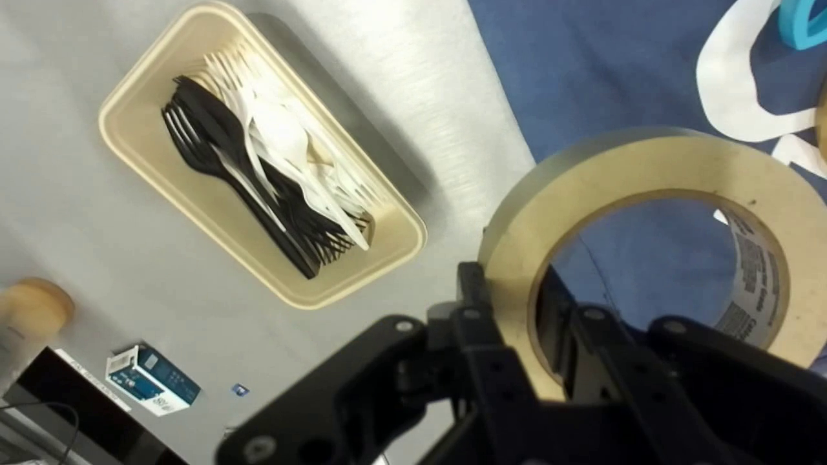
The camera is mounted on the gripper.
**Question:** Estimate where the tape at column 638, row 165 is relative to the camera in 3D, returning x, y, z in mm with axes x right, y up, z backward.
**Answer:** (68, 21, -144)

